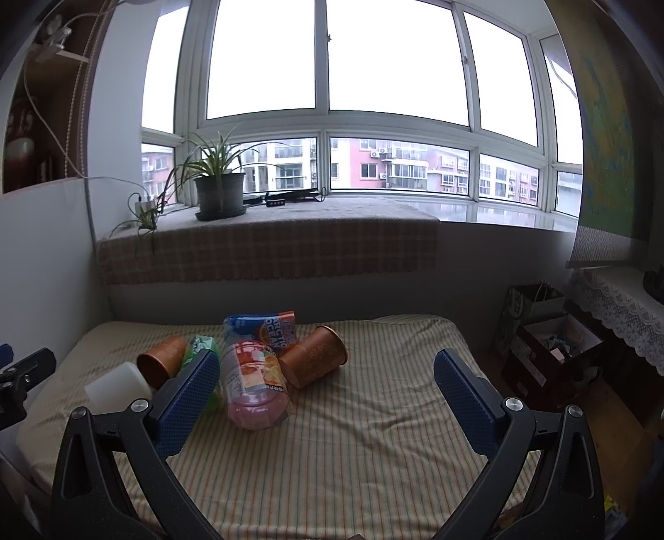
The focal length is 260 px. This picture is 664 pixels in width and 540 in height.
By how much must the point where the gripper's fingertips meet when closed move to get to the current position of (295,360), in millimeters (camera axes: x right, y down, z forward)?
(-44, 76, 200)

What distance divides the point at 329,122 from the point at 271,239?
88.5cm

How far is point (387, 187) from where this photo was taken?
127.9 centimetres

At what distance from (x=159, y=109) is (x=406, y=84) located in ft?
4.16

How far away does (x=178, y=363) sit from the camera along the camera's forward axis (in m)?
0.33

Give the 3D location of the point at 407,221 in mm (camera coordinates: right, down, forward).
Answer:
(181, -125, 549)

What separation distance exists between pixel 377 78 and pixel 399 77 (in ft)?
0.43

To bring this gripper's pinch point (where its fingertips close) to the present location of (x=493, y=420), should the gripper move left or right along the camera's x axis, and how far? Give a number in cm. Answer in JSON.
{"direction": "right", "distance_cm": 5.0}

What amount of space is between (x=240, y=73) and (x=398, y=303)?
1332 millimetres

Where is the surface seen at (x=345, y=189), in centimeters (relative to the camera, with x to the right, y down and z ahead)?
(9.6, -44.6, 126.2)

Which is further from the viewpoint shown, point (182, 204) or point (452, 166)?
point (452, 166)

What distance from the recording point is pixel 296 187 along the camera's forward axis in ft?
4.11

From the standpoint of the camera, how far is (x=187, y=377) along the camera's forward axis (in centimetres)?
8.3

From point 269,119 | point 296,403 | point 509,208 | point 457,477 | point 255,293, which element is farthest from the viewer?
point 509,208

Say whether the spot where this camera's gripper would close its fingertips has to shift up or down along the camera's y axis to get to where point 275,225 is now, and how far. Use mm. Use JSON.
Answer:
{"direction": "up", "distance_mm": 146}

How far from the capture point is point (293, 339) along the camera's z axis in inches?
15.97

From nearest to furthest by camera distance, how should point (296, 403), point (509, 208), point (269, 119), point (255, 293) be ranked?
point (296, 403), point (255, 293), point (269, 119), point (509, 208)

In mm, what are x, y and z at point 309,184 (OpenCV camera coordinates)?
(-90, -469, 1249)

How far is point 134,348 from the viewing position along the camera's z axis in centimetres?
39.8

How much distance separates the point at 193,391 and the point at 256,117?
1.33 metres

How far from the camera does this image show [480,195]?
50.74 inches

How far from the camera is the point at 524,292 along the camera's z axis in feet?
2.07

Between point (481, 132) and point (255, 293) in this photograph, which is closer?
point (255, 293)

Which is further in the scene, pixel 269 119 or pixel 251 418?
pixel 269 119

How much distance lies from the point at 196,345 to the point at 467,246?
24.73 inches

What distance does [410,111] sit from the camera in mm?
1126

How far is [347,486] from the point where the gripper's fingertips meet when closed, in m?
0.20
